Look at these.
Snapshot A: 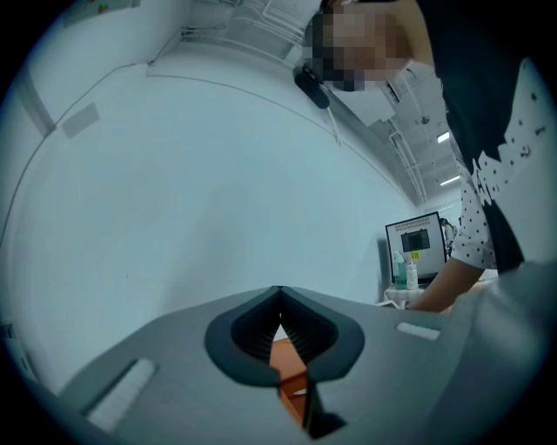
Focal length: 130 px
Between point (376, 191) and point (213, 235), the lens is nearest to point (213, 235).
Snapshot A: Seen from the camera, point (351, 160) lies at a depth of 1132 mm.
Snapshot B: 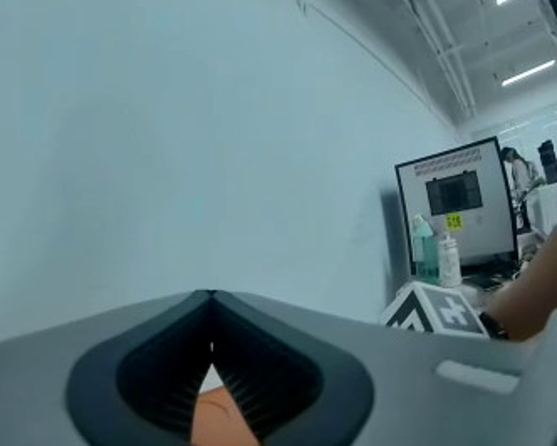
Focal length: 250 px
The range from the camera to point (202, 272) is 504 mm.
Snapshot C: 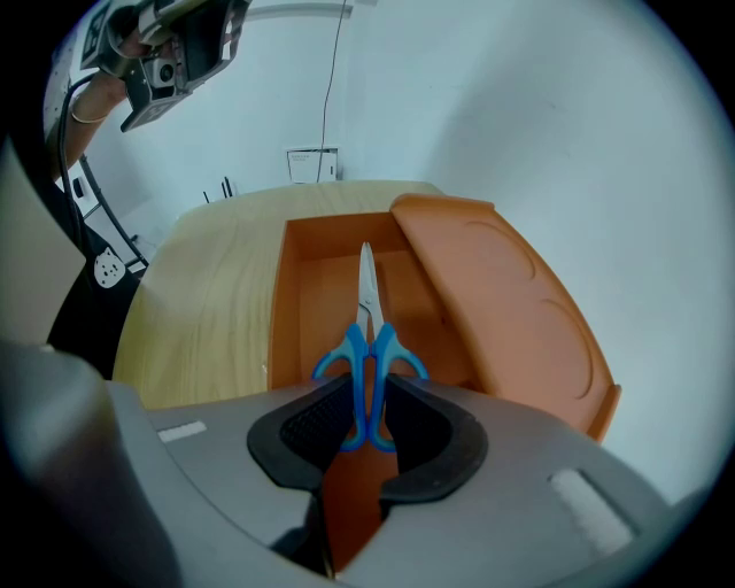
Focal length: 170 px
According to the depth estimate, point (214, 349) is 124 mm from the camera.
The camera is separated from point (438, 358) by 141 mm.
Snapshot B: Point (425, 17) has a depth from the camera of 2024 mm.
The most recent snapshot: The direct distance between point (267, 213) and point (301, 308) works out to 208 mm.
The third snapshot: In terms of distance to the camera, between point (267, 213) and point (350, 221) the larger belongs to point (267, 213).
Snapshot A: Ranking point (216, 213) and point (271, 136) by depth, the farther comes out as point (271, 136).
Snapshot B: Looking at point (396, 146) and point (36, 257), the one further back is point (396, 146).
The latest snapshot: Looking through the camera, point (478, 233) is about 151 mm away.
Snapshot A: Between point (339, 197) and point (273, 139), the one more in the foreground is point (273, 139).
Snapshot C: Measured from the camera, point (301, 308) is 157 mm away.
